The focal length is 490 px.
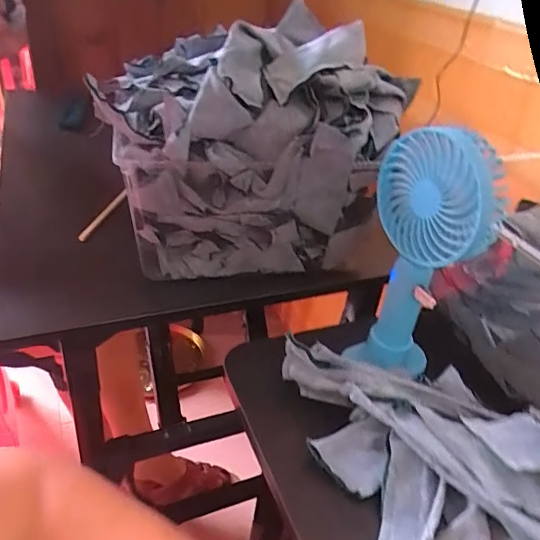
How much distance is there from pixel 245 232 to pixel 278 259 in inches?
2.33

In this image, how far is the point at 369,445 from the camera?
1.260ft

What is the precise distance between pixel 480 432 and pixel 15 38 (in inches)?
26.26

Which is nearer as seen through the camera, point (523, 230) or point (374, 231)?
point (523, 230)

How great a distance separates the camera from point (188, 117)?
42.7 cm

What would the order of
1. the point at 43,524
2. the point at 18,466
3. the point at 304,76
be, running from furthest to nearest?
1. the point at 304,76
2. the point at 18,466
3. the point at 43,524

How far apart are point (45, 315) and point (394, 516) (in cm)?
33.8

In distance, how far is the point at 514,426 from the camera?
349 millimetres

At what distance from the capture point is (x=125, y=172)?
0.448 m

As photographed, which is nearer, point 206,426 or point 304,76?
point 304,76

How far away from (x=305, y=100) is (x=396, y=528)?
1.128ft

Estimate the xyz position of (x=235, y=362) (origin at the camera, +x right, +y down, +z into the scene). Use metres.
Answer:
(-0.032, 0.086, 0.457)

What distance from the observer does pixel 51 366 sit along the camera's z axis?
92.4cm

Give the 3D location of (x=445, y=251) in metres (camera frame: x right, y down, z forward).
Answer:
(0.125, -0.013, 0.353)

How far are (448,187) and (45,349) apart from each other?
2.569 ft

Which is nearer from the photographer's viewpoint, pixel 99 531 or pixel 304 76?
pixel 99 531

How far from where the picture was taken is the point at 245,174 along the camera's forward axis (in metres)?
0.463

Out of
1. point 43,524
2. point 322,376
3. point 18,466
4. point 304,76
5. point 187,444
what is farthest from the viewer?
point 187,444

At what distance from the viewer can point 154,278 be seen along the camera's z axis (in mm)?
538

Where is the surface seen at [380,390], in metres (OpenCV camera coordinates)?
(0.086, 0.094, 0.386)

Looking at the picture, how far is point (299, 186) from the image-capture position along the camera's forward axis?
19.05 inches

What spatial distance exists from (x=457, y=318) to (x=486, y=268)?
0.059m

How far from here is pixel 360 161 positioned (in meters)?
0.487
